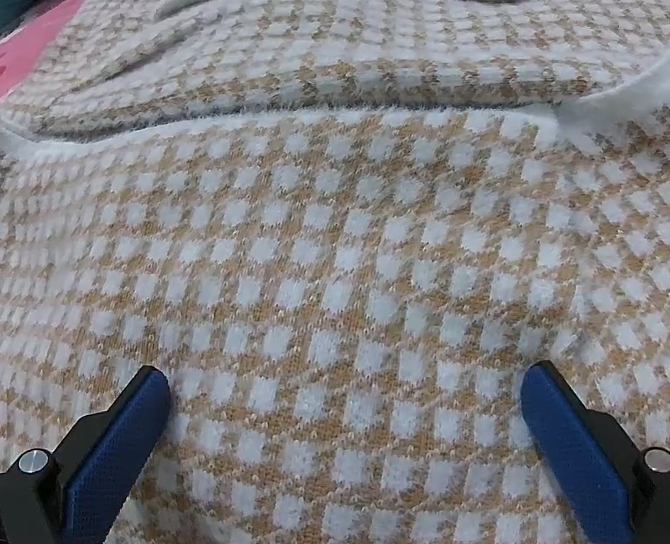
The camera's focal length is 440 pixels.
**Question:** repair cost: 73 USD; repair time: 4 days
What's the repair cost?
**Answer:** 73 USD

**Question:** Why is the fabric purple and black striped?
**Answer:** It isn't; it's tan and white checked.

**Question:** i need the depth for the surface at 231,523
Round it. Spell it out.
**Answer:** Ten centimetres.

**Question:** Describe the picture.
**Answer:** A gripper with two blue-padded black fingers is over a soft, tan-and-white checked fabric with folds and a pale edge, with a bit of pink in the top left corner.

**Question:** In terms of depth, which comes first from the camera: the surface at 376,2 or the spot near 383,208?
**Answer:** The spot near 383,208.

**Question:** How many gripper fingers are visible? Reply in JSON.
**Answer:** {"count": 2}

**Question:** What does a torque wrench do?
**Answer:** It tightens bolts or nuts to a set torque.

